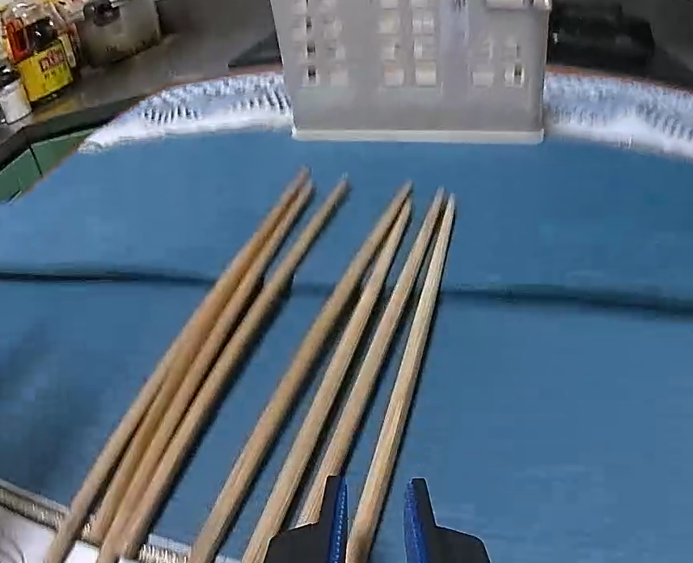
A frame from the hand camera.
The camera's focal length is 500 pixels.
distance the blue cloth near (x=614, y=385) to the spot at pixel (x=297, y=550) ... 158 mm
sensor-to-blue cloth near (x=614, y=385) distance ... 181 mm
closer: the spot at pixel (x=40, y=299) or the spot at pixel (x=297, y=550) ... The spot at pixel (x=297, y=550)
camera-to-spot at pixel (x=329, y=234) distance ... 270 mm
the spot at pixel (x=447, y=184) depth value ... 302 mm
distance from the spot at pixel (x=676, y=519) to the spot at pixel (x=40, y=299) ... 361 mm
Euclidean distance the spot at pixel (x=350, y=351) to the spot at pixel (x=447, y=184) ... 148 mm
